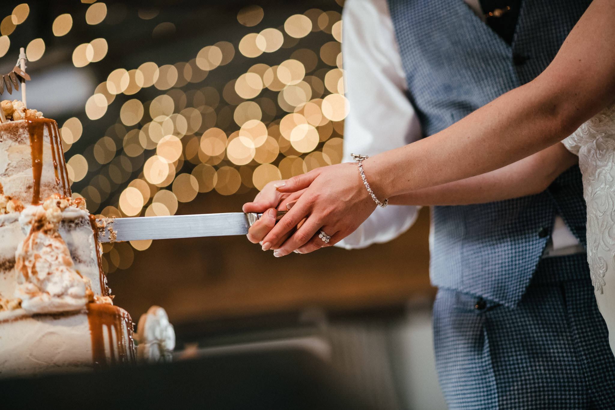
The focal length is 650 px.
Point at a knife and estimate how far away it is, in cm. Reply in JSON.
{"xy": [175, 226], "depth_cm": 90.7}
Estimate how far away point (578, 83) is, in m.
0.820
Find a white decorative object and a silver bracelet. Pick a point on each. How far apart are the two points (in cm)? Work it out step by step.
White decorative object: pixel (155, 337), depth ~ 96.1 cm
Silver bracelet: pixel (365, 179), depth ~ 94.9 cm
Gap across the image ~ 38.8 cm
Depth gap = 96.1 - 94.9 = 1.2 cm
Straight-line distance = sqrt(gap across the image**2 + depth gap**2) = sqrt(38.8**2 + 1.2**2) = 38.8 cm
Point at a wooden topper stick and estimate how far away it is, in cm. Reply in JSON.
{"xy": [22, 79], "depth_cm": 89.0}
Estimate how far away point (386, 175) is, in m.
0.941
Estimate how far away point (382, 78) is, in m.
1.215
